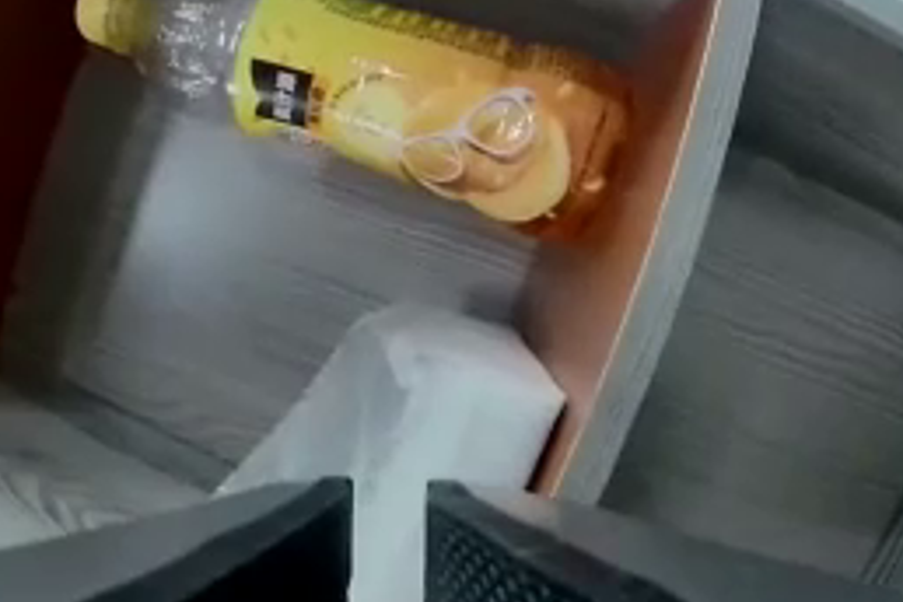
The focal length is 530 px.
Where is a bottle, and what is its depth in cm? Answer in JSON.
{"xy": [470, 113], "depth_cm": 15.6}
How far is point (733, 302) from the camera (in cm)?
23.6
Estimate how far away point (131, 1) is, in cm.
18.2
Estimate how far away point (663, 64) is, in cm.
13.7
